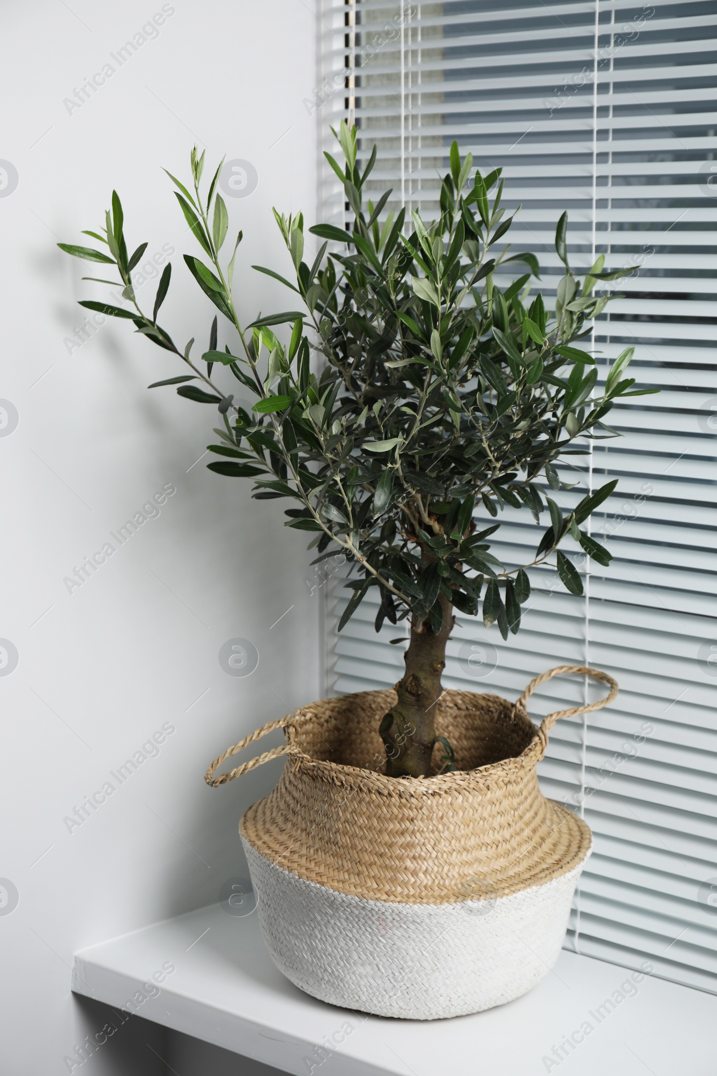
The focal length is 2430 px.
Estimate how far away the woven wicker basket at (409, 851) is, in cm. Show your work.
Edges: (278, 967), (616, 683)
Actual size ≈ 36.6 cm
Size in pixels = sqrt((616 - 278)^2 + (967 - 683)^2) = 441 px
Distance = focal length * actual size / size in pixels = 2430 * 36.6 / 441 = 201.7 cm
